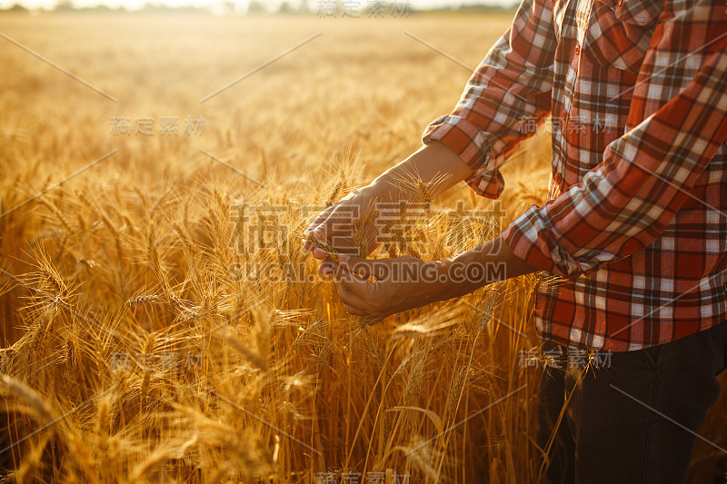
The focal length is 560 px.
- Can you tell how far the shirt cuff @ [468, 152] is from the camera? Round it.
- 75 cm
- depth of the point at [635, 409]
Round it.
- 62 cm
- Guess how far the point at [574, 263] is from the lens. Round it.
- 58 cm
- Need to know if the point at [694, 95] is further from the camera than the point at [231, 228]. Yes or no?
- No
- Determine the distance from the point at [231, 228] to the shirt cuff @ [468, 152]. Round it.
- 35 cm
